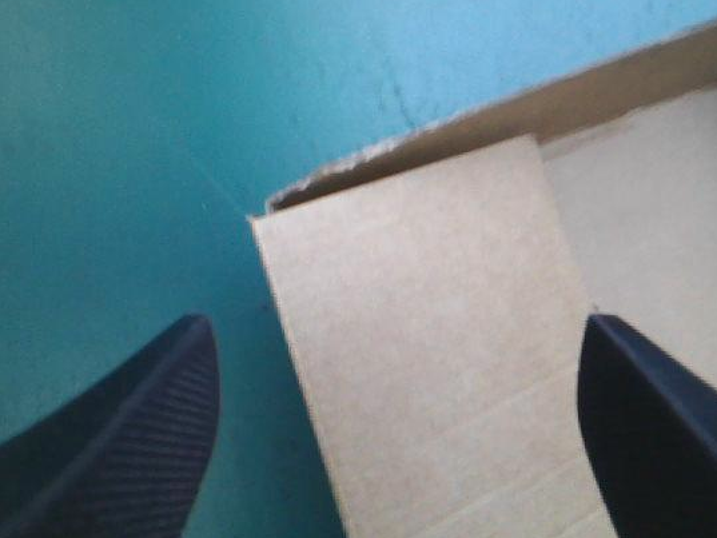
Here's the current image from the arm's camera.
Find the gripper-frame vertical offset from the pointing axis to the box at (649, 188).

down by 0.029 metres

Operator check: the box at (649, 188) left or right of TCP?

right

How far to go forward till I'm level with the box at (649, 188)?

0.167 metres

